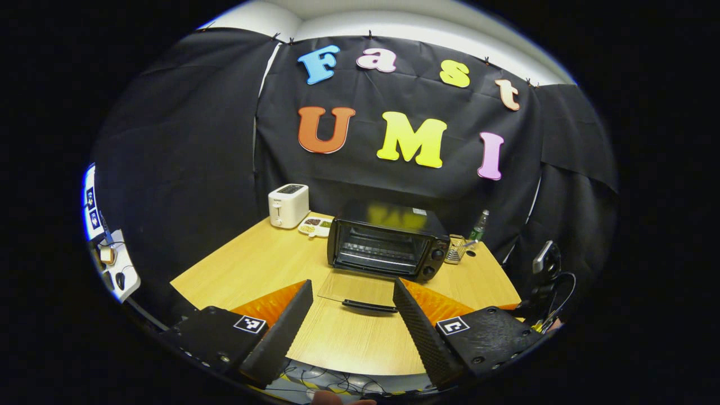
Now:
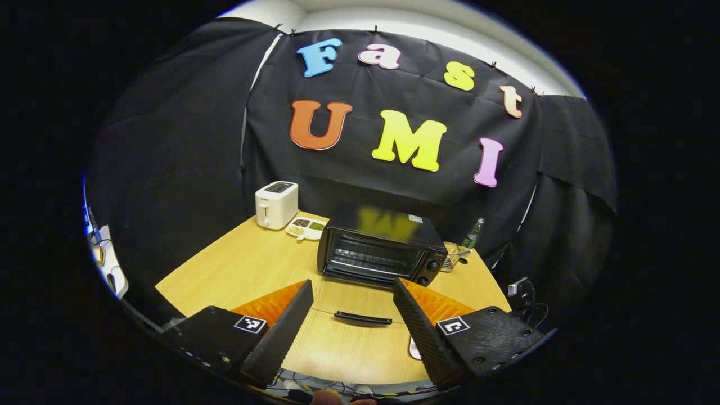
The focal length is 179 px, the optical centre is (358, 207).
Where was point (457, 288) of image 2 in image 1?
[464, 280]
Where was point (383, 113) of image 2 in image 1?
[385, 115]
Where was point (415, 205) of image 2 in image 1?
[422, 201]
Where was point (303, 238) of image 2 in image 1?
[314, 236]
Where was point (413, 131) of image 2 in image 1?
[414, 131]
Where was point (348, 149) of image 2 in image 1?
[354, 151]
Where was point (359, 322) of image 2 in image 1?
[367, 310]
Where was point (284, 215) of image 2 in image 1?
[296, 214]
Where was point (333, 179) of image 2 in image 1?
[341, 180]
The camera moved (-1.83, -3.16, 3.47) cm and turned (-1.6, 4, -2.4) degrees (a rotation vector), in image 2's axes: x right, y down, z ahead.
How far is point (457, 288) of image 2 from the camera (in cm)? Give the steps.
Match in image 1: (464, 280)
Lens distortion: too large to triangulate
Depth: about 49.0 cm
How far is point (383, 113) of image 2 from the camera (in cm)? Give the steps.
Match in image 1: (385, 115)
Lens distortion: too large to triangulate
Depth: about 74.2 cm
